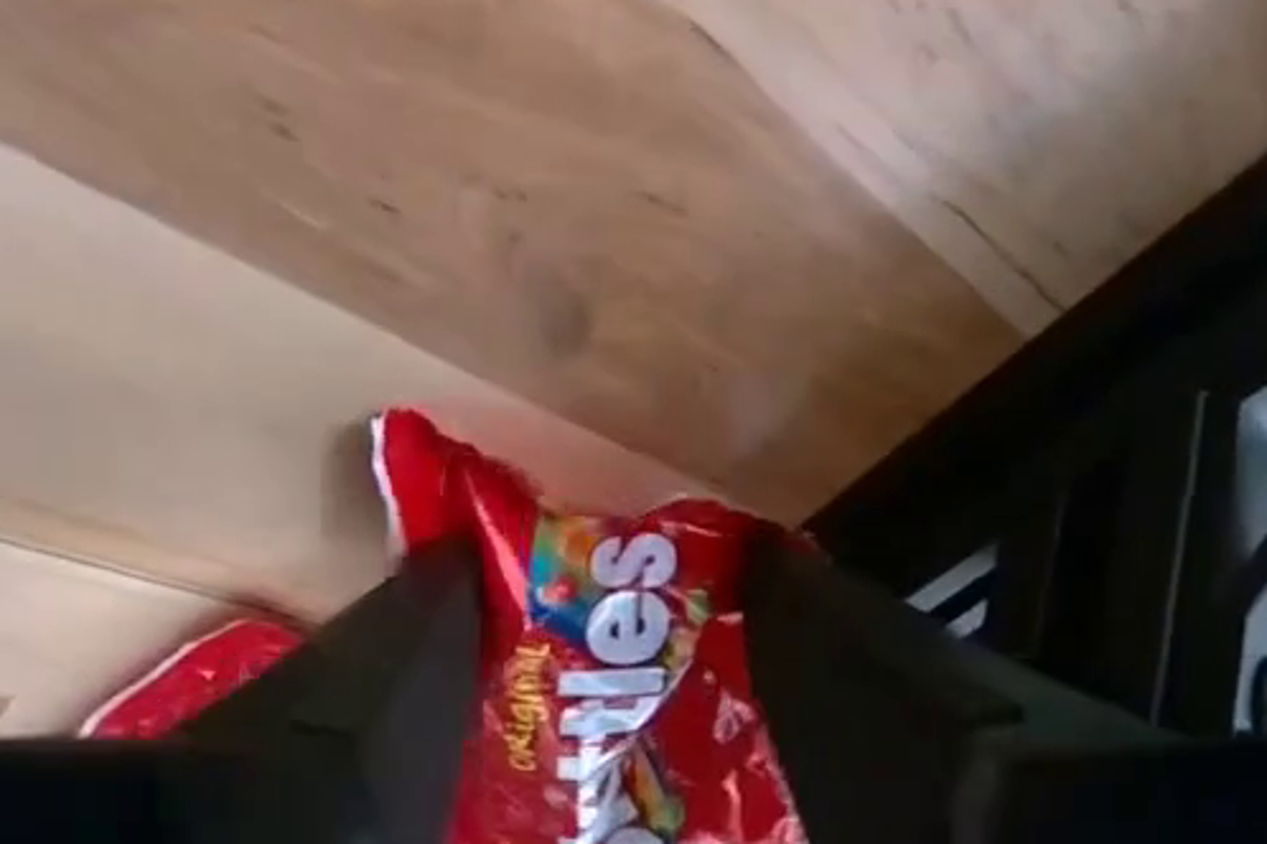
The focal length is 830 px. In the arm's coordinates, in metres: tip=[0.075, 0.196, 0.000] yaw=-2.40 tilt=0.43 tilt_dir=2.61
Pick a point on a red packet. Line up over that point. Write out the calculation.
Red packet: pixel (599, 654)
Where the gripper would land: (619, 564)
Error right in the picture ≈ -0.005 m
Error up in the picture ≈ -0.007 m
Picture right, in the arm's axes = (cos(yaw), sin(yaw)) = (cos(-2.40), sin(-2.40)) = (-0.737, -0.675)
Picture up, in the arm's axes = (-sin(yaw), cos(yaw)) = (0.675, -0.737)
Move = error right × picture right + error up × picture up = -0.005 × (-0.737, -0.675) + (-0.007) × (0.675, -0.737) = (-0.001, 0.009) m
New position = tip + move = (0.075, 0.196) + (-0.001, 0.009) = (0.074, 0.205) m
Distance to move = √((-0.001)² + 0.009²) = 0.009 m
Lined up before the move (within 0.02 m)? 0.009 < 0.02, so yes
